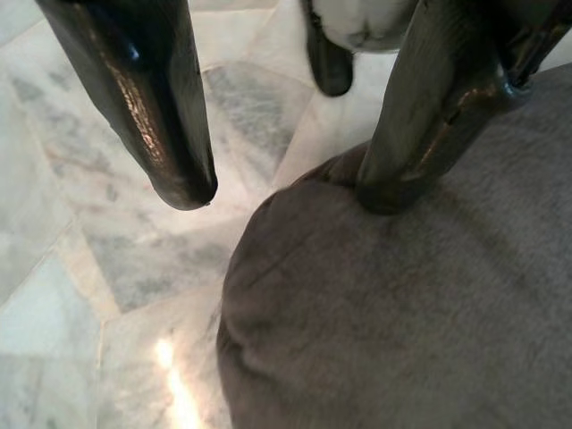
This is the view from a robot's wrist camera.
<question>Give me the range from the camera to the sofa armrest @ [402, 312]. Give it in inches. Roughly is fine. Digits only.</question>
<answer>4</answer>
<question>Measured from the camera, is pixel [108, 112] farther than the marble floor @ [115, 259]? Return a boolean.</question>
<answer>false</answer>
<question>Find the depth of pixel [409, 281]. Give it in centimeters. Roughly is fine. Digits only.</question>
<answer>10</answer>
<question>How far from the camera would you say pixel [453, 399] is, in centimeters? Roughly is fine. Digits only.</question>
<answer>10</answer>
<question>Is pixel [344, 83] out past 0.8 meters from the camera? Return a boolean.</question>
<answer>false</answer>
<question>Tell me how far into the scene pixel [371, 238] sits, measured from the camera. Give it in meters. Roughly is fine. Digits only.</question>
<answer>0.10</answer>
